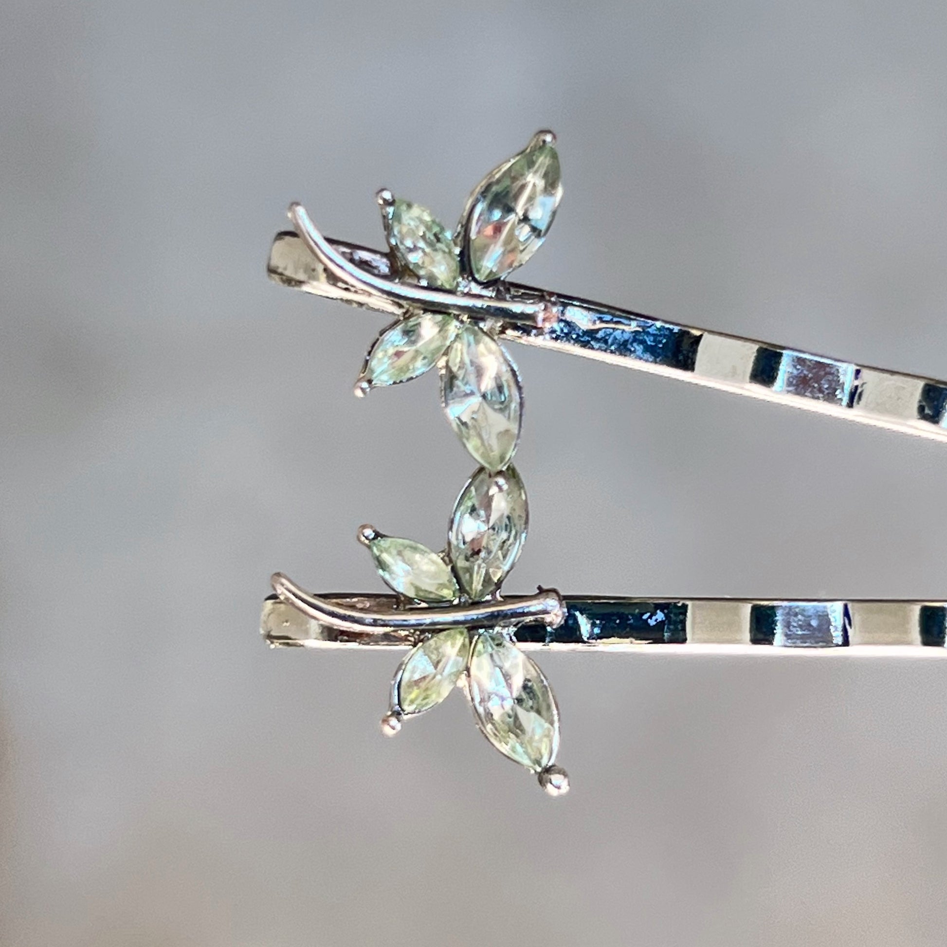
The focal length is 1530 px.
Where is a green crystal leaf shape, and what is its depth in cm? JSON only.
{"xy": [482, 397], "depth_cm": 10.3}
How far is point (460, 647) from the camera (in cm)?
10.7
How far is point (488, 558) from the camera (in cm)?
10.6
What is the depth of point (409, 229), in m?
0.102
